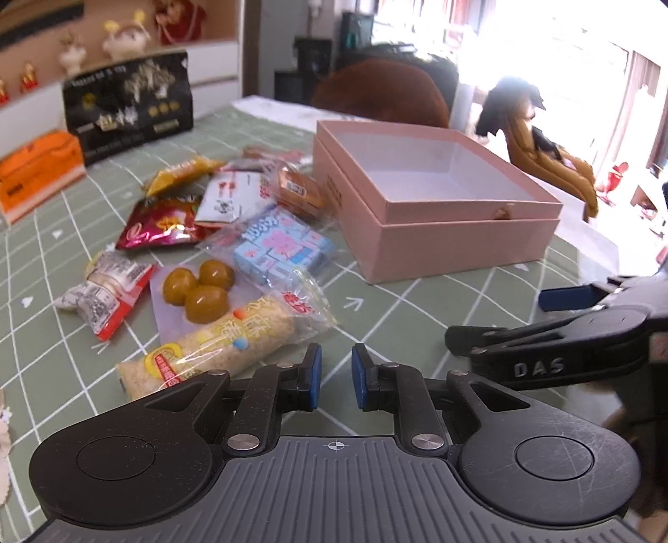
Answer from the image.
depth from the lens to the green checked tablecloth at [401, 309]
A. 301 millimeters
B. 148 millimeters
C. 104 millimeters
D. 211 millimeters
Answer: D.
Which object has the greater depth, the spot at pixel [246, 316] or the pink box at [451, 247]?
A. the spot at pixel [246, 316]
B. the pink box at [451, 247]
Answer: B.
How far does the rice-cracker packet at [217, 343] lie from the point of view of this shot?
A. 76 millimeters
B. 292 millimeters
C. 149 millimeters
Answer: C.
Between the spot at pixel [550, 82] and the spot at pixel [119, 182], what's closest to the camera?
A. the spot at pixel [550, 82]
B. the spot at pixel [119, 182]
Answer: B.
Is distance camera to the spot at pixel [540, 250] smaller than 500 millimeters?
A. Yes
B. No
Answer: A.
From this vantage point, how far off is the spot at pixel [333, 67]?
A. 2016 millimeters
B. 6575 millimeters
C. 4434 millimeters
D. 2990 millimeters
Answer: A.
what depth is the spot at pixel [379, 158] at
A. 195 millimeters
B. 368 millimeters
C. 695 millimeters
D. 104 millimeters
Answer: B.
